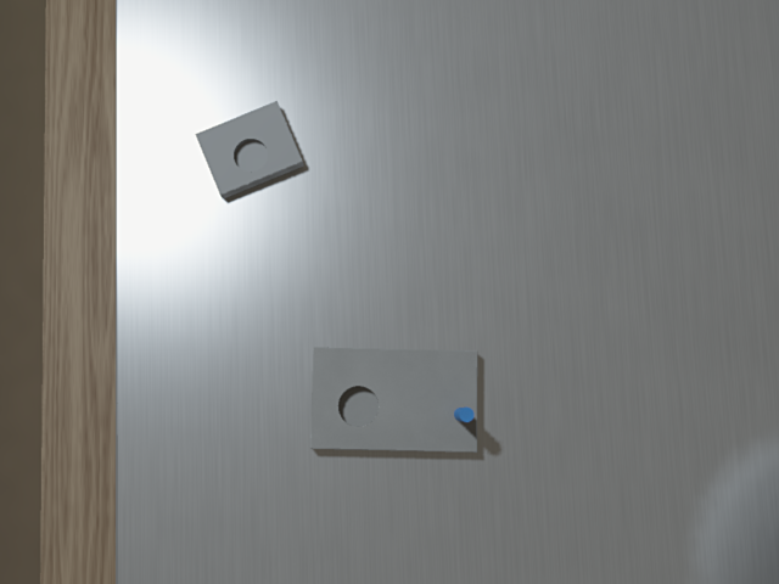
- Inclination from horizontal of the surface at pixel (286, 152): 0 degrees
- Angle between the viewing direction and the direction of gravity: 8 degrees
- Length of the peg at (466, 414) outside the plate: 3.6 cm
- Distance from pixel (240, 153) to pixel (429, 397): 21.1 cm
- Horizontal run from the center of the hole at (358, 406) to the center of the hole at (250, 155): 18.6 cm
